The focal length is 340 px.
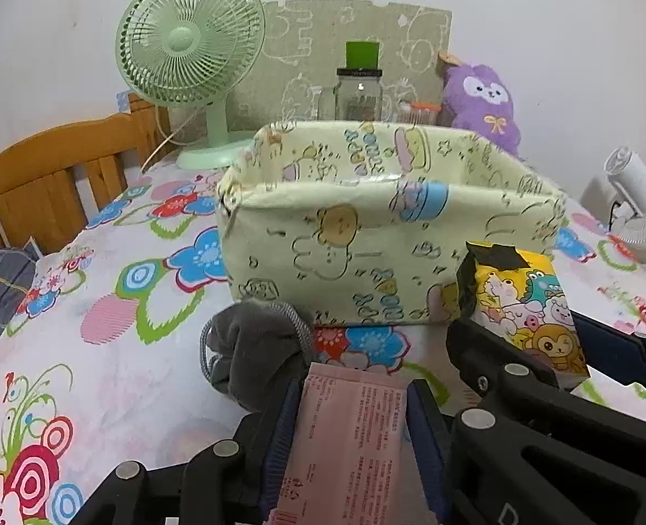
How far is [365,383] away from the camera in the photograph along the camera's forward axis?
0.113 m

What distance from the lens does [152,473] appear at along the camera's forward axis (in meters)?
0.064

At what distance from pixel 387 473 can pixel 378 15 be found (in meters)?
0.677

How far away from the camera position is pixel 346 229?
163 millimetres

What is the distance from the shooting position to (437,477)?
0.190 ft

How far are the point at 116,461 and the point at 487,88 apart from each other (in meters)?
0.681

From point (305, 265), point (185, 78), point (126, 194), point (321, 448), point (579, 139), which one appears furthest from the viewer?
point (579, 139)

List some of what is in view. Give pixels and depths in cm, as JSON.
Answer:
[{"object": "flowered sheet", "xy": [90, 355], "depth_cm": 19.4}, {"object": "pink packet", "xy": [336, 486], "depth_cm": 8.3}, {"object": "fabric storage box", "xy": [390, 257], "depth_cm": 17.4}]

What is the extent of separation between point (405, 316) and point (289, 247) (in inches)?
3.33

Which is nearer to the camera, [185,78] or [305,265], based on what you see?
[305,265]

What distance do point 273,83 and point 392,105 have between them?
234mm

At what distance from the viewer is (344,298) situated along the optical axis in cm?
18.9

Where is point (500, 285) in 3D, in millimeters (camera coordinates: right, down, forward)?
(75, 9, 128)

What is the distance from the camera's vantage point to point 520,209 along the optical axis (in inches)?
6.06

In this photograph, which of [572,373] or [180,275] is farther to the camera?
[180,275]

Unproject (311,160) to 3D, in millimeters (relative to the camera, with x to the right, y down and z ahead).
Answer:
(-11, -89, 286)

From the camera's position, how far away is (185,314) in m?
0.226

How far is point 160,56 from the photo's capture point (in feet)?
1.131
